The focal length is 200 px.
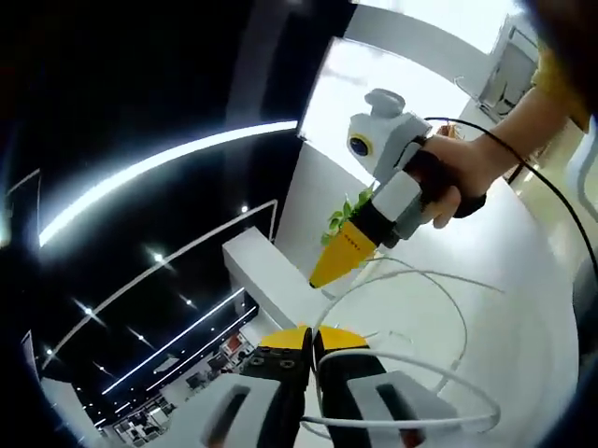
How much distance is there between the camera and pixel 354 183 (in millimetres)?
2512

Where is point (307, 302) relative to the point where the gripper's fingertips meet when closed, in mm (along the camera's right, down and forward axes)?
(-1, 1005, 2833)

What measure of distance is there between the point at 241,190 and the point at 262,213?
0.794m

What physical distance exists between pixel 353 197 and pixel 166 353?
567.9 cm

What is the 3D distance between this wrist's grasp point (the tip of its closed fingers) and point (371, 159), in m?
0.149

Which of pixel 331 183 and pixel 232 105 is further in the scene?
pixel 331 183

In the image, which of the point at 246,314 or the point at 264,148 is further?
the point at 246,314

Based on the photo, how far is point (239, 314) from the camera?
477.2 centimetres

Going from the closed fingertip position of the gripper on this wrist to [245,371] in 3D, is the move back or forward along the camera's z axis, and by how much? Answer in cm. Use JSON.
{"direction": "back", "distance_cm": 6.5}

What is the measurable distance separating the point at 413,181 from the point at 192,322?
5237 mm

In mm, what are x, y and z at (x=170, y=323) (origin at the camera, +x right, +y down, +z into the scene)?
(-3105, 1994, 3331)

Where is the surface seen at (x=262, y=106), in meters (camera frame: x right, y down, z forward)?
(-0.568, -1.583, 2.021)

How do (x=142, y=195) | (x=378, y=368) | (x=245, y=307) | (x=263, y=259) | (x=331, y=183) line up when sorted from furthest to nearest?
(x=245, y=307) → (x=263, y=259) → (x=331, y=183) → (x=142, y=195) → (x=378, y=368)

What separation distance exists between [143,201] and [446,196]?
2580 millimetres

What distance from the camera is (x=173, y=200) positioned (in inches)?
79.50

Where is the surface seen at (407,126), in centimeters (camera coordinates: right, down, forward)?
(8.5, -9.3, 13.4)

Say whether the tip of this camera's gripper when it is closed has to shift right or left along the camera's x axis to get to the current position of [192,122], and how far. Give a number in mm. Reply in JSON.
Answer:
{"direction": "left", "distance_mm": 1202}

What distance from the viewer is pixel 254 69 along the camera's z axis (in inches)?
61.23

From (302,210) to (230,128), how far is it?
74.54 inches

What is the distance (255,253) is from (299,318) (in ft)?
4.199

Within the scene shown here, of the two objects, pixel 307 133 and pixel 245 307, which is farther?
pixel 245 307

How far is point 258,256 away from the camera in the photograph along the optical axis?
10.494 feet

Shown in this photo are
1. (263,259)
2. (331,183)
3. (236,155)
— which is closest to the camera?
(236,155)

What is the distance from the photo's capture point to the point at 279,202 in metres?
3.586

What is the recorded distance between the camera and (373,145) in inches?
6.28

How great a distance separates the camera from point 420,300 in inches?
9.17

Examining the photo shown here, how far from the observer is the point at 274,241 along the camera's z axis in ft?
14.051
